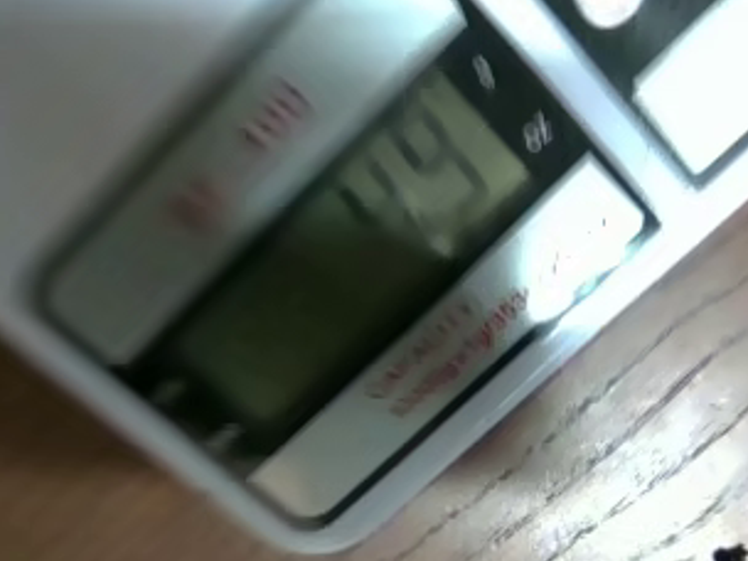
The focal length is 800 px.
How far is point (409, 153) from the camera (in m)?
0.104
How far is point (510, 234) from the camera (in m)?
0.108
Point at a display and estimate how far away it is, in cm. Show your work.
Location: (399, 215)
Opposite edges: (217, 392), (488, 127)
Size in the image = sqrt((488 - 217)^2 + (392 - 127)^2) = 379 px
Physical size ≈ 5.1 cm
Depth = focal length * physical size / size in the image = 800 * 5.1 / 379 = 10.8 cm
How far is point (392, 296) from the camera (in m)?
0.110
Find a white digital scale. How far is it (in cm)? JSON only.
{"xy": [294, 146], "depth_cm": 10.3}
